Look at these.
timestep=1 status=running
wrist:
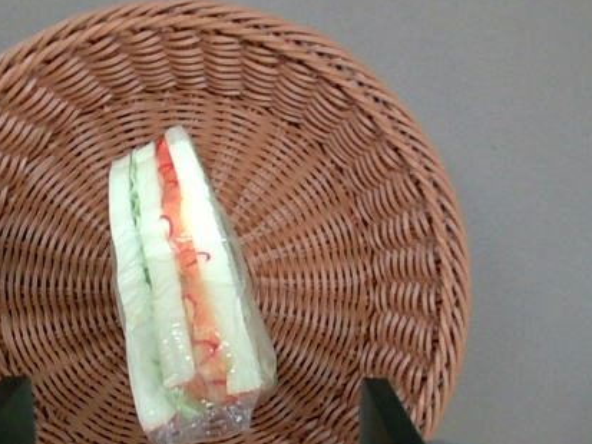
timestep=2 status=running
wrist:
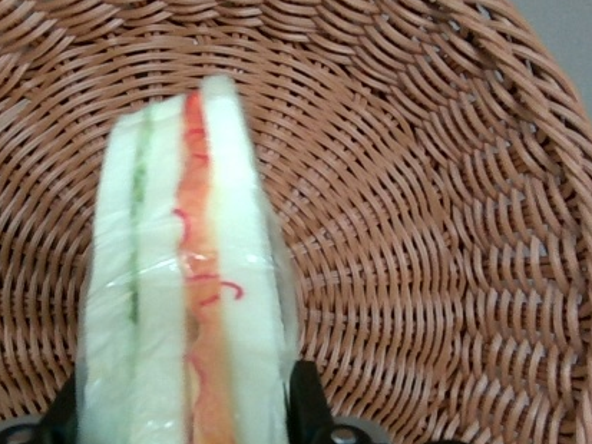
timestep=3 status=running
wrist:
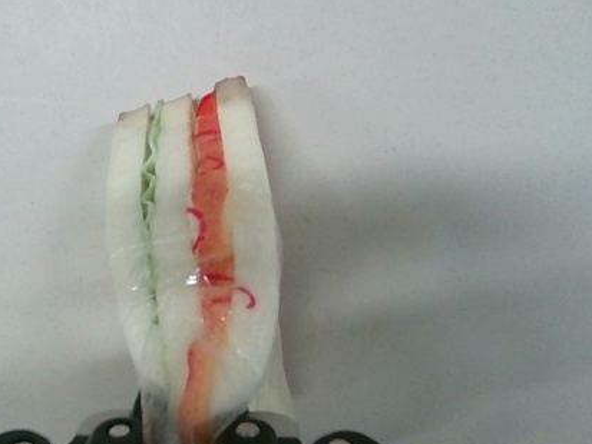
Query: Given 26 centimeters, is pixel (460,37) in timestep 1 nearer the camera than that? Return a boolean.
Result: False
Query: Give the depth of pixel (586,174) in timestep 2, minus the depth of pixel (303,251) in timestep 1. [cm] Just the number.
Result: -12.5
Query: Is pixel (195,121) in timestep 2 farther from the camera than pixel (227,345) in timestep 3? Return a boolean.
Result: True
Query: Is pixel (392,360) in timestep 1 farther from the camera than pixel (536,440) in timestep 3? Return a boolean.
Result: True
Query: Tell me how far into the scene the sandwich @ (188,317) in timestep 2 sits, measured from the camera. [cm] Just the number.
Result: 13.6
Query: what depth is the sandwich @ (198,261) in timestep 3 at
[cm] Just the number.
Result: 14.7
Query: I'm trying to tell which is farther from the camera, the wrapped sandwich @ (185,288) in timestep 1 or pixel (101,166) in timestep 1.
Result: pixel (101,166) in timestep 1
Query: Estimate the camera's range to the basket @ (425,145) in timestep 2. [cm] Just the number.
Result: 22.5
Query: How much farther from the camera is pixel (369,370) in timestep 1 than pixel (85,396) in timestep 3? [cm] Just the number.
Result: 10.0
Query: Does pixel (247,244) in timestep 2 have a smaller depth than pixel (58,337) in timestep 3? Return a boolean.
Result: True
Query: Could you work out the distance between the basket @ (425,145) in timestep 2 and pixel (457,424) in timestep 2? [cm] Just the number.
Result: 11.2
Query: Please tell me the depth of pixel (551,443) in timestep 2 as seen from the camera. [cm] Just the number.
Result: 20.3
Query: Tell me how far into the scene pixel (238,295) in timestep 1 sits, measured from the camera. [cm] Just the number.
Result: 22.6
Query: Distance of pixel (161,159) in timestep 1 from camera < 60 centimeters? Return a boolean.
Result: True
